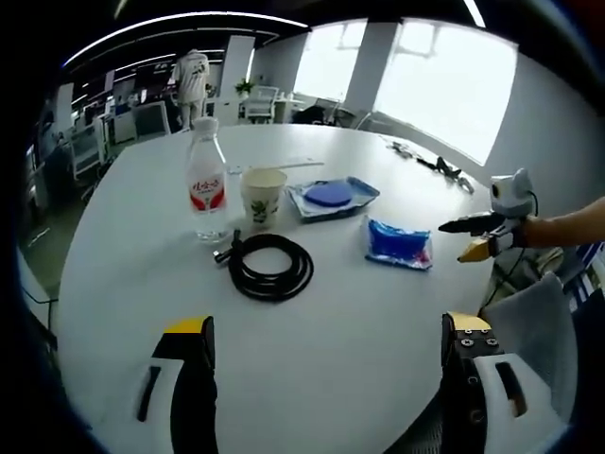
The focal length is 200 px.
At its longest, the paper cup located at 264,196 measures roughly 90mm.
Comparing how far the paper cup located at 264,196 and the blue disc located at 332,196 are from the camera, the nearer is the paper cup.
In the depth comparison of the blue tissue pack located at 399,243 and the white round table located at 321,312, the closer one is the white round table.
